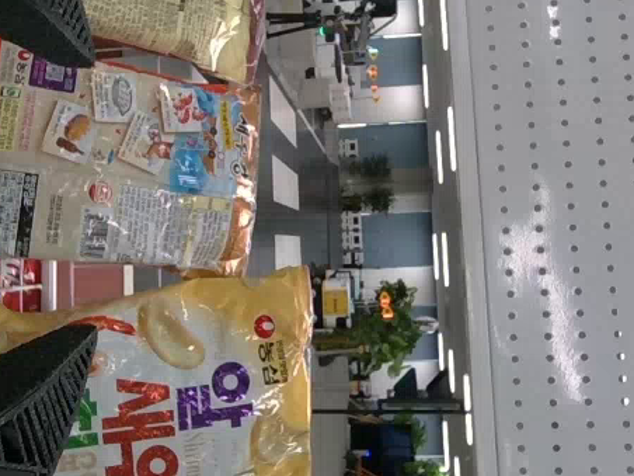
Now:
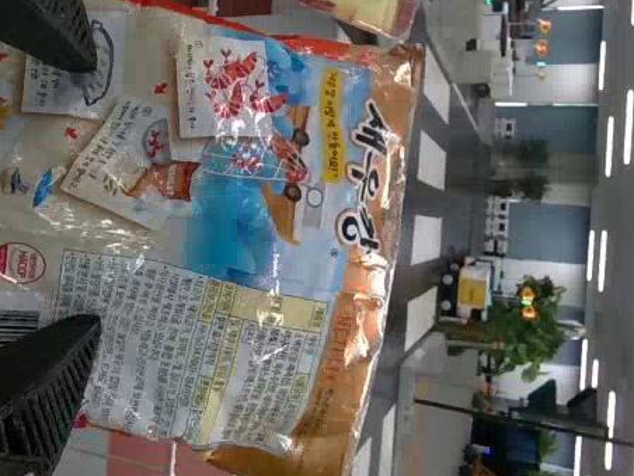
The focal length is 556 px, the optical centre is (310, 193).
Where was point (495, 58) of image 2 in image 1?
[333, 84]
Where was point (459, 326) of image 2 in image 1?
[326, 336]
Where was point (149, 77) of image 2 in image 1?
[148, 104]
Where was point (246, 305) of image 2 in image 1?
[198, 203]
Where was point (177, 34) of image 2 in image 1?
[158, 86]
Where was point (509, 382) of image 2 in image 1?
[378, 380]
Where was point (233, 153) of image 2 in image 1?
[187, 139]
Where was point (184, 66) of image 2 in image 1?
[163, 100]
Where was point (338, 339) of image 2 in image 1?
[236, 215]
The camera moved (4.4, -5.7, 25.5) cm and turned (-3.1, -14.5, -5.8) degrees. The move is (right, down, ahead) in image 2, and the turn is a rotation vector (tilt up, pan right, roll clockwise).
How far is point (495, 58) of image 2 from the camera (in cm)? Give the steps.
Same point in image 1: (333, 84)
Lens distortion: small
Without the rotation = (333, 84) rotated by (3.1, 14.5, 5.8) degrees = (493, 57)
Disparity in x = 493 - 495 = -2 px, too small to triangulate
Depth ≈ 604.5 cm
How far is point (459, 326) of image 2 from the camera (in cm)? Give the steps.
Same point in image 1: (326, 336)
Lens distortion: small
Without the rotation = (326, 336) rotated by (3.1, 14.5, 5.8) degrees = (456, 317)
Disparity in y = 317 - 326 = -9 px, too small to triangulate
Depth ≈ 698.4 cm
